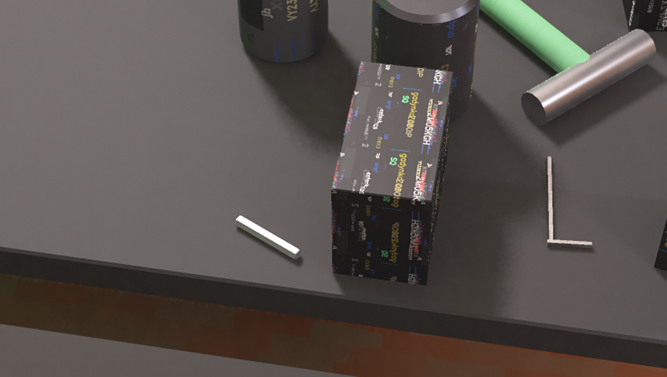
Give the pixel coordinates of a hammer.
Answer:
(567,60)

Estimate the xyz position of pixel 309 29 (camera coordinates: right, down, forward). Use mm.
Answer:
(-18, -118, 1044)

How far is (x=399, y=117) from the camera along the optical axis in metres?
0.911

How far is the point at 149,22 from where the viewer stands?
1.099m

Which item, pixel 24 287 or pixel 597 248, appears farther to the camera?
pixel 24 287

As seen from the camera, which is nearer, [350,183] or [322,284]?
[350,183]

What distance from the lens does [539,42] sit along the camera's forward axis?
1.052 m

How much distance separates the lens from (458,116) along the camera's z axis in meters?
1.022

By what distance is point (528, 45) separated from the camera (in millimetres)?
1063

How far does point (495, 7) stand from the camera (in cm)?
107.8

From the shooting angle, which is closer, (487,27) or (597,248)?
(597,248)

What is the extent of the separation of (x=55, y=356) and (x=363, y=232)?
0.527 meters

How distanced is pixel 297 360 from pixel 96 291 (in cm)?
27.4

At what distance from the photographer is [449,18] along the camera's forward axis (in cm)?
94.1

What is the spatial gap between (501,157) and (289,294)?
18.8 centimetres

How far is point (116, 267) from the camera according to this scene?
94.4 cm

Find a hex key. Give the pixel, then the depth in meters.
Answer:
[550,214], 0.963 meters

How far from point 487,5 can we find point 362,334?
0.722 meters

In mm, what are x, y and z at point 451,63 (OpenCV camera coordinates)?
(81, -86, 973)
